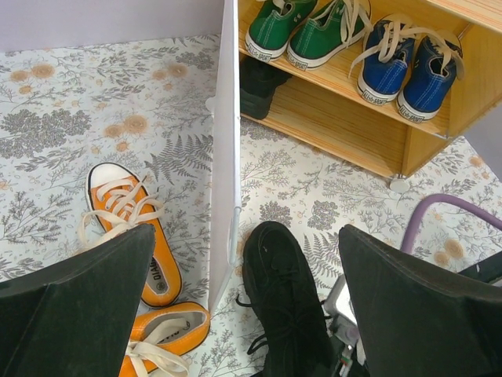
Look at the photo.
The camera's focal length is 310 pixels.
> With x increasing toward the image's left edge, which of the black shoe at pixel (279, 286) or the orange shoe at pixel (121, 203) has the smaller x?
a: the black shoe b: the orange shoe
a
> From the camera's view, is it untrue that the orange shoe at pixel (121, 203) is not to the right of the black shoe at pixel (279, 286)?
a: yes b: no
b
